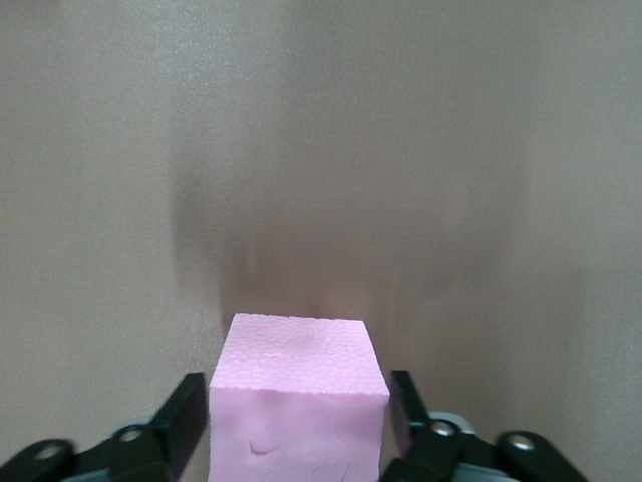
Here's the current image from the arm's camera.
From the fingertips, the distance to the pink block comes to 0.05m.
